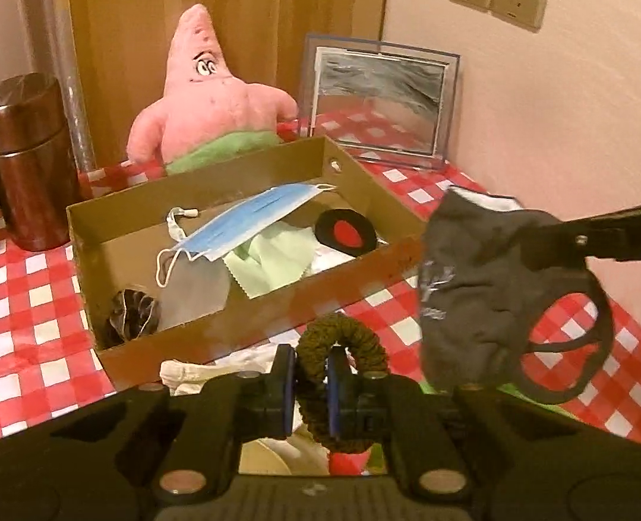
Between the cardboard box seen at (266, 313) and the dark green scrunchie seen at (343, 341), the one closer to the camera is the dark green scrunchie.
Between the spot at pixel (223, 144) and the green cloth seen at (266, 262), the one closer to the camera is the green cloth seen at (266, 262).
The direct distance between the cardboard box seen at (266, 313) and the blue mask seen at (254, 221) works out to 12 centimetres.
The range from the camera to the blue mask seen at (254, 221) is 46 centimetres.
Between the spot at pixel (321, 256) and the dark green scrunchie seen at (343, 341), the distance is 32 centimetres.
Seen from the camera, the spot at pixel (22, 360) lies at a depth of 35 centimetres.
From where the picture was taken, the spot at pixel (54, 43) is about 108 centimetres away.
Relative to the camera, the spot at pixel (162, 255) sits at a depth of 47 centimetres.
